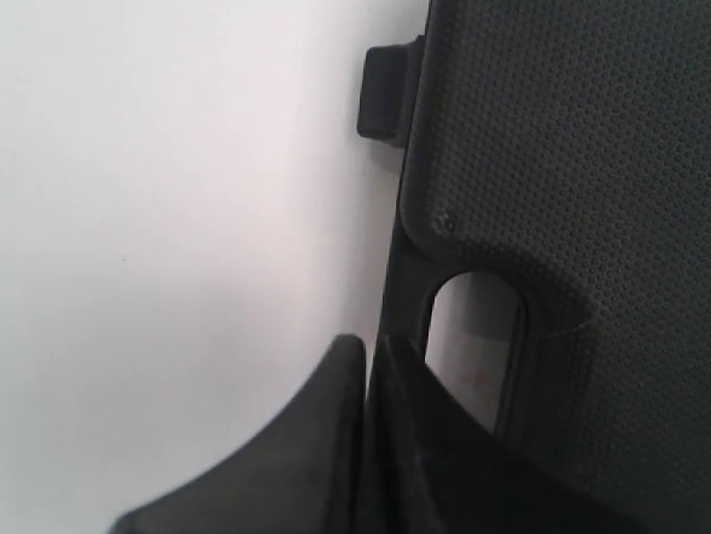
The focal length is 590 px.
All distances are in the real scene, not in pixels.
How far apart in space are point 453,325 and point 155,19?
0.463 ft

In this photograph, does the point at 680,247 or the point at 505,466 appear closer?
the point at 505,466

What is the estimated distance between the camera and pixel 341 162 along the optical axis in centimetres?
19.5

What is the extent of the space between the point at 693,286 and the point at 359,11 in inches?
4.93

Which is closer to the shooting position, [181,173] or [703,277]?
[703,277]

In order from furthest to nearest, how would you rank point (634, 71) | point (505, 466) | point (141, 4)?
1. point (141, 4)
2. point (634, 71)
3. point (505, 466)

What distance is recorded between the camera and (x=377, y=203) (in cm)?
19.5

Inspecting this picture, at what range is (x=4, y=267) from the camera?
217 mm

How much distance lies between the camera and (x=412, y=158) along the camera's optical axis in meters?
0.138

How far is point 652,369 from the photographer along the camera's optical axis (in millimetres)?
136

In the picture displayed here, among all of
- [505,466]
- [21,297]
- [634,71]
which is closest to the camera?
[505,466]

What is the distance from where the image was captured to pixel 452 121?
0.134 meters

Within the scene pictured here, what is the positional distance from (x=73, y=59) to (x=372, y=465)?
17.0cm

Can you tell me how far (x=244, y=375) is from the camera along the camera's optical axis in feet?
0.692

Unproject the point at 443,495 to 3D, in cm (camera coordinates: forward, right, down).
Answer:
(6.3, 0.9, 2.4)

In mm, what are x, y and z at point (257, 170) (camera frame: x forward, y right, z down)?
(199, -33, -32)

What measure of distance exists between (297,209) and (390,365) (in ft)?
0.352

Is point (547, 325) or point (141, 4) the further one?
point (141, 4)

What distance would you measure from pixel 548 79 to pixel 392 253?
0.054 m

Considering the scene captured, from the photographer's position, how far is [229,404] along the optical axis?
213 millimetres

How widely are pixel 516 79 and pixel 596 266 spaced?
46 mm

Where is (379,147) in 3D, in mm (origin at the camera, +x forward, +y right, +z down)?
(192, 8, -39)

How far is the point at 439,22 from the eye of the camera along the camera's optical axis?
13.1cm
